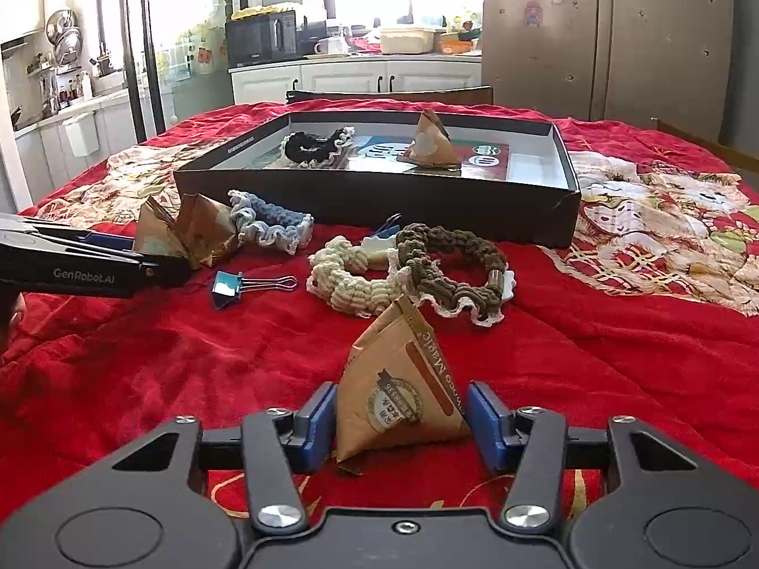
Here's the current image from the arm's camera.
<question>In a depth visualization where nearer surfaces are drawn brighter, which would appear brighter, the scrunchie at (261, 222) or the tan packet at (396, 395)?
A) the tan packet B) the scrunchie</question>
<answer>A)</answer>
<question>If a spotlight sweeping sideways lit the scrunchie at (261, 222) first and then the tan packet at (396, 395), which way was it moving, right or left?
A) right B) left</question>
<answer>A)</answer>
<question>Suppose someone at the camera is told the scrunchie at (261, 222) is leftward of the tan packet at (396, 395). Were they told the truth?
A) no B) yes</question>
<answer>B)</answer>
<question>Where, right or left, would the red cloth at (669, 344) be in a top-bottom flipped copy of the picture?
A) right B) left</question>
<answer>A)</answer>
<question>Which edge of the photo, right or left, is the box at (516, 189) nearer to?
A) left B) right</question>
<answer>B)</answer>
